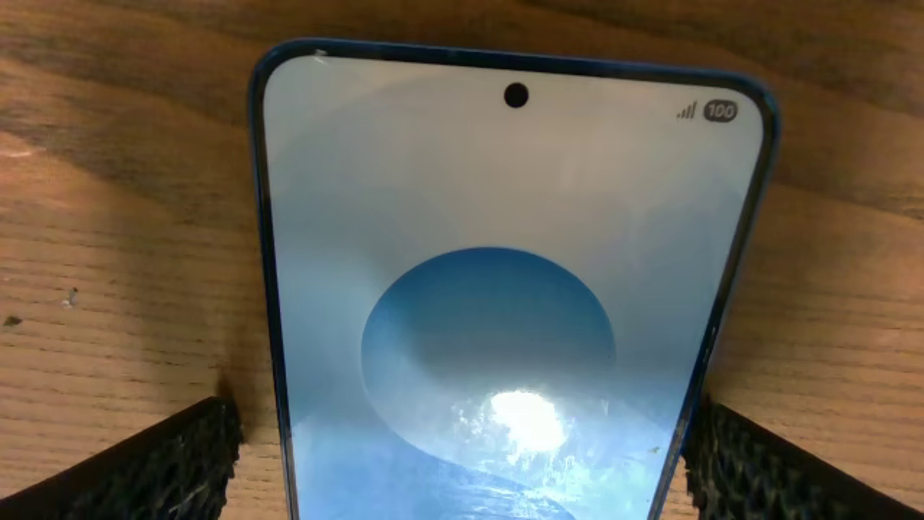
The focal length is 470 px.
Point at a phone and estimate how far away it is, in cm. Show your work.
Location: (508, 195)
Opposite edges: (266, 279), (732, 279)
Span in the image = 732 - 266 = 466 px
True span ≈ 7.7 cm
Depth = focal length * true span / span in the image = 470 * 7.7 / 466 = 7.8 cm
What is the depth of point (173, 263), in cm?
8.3
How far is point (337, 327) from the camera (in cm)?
8.0
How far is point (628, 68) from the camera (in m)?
0.067
